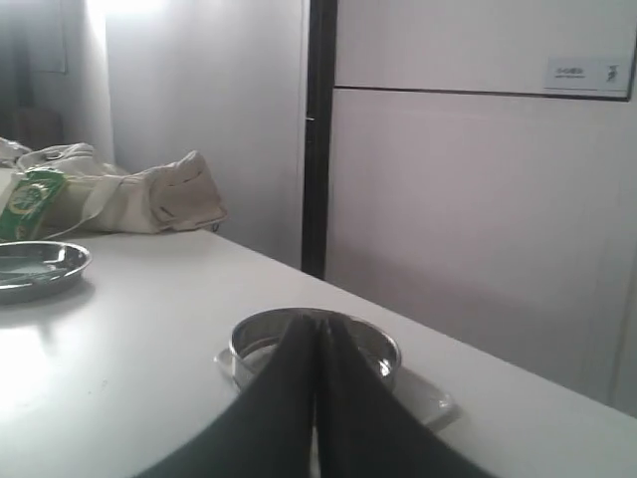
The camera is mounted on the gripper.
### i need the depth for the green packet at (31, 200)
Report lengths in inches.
about 48.8 inches

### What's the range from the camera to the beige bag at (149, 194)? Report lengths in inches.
about 50.6 inches

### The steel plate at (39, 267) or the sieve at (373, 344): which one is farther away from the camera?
the steel plate

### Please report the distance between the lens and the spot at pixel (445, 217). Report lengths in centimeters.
about 126.7 centimeters

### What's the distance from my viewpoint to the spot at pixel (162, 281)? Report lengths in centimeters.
about 93.5 centimeters

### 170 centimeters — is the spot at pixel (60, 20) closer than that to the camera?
no

